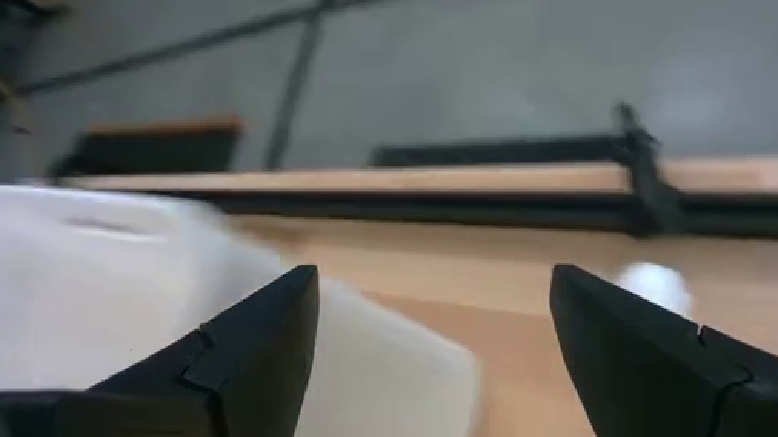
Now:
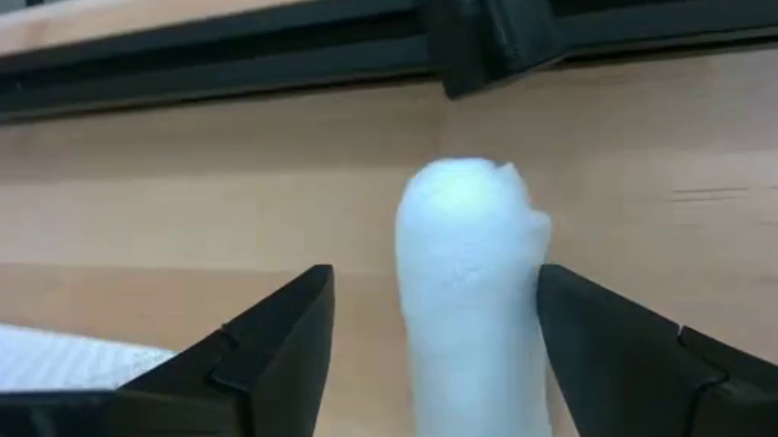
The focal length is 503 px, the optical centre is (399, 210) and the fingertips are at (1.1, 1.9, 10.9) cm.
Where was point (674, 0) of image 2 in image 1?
[754, 213]
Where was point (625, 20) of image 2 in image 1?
[728, 219]
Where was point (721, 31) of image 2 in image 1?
[776, 232]
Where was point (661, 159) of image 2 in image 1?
[743, 284]
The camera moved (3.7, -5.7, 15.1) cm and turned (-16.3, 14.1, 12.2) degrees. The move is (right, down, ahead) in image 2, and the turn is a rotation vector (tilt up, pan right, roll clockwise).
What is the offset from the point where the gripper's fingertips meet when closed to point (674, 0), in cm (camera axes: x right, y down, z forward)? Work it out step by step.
Same point in image 1: (754, 213)
Lens distortion: too large to triangulate
Depth by eye ≈ 11.0 cm
Right of the camera = (x − centre x) × depth ÷ focal length = (674 − 399) × 11.0 ÷ 503 = 6.0 cm
Down from the camera = (y − centre y) × depth ÷ focal length = (0 − 210) × 11.0 ÷ 503 = -4.6 cm
Offset = (right, down, depth) − fingertips = (6.0, -4.6, 11.0) − (1.1, 1.9, 10.9) = (4.9, -6.5, 0.1) cm
Between the fingers? no
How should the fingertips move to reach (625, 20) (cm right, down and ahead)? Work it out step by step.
Same point in image 1: (728, 219)
Lens distortion: too large to triangulate
Depth by eye ≈ 11.3 cm
Right of the camera = (x − centre x) × depth ÷ focal length = (625 − 399) × 11.3 ÷ 503 = 5.1 cm
Down from the camera = (y − centre y) × depth ÷ focal length = (20 − 210) × 11.3 ÷ 503 = -4.3 cm
Offset = (right, down, depth) − fingertips = (5.1, -4.3, 11.3) − (1.1, 1.9, 10.9) = (4.0, -6.2, 0.4) cm
Between the fingers? no
